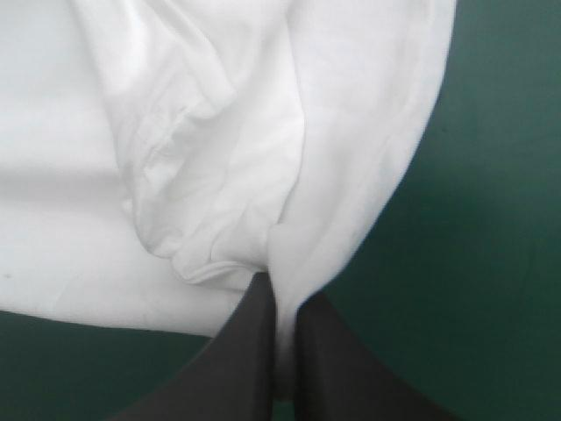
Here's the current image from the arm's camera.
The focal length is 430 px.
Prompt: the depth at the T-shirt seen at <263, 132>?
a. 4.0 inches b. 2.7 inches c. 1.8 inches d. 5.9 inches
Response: d

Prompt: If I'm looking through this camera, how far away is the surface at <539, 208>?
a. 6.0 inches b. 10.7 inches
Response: a

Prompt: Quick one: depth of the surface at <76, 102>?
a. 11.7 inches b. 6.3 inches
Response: b

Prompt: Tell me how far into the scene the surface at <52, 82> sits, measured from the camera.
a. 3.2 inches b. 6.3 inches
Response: b

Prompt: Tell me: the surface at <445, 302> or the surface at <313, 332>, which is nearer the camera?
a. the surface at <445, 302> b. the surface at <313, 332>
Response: b

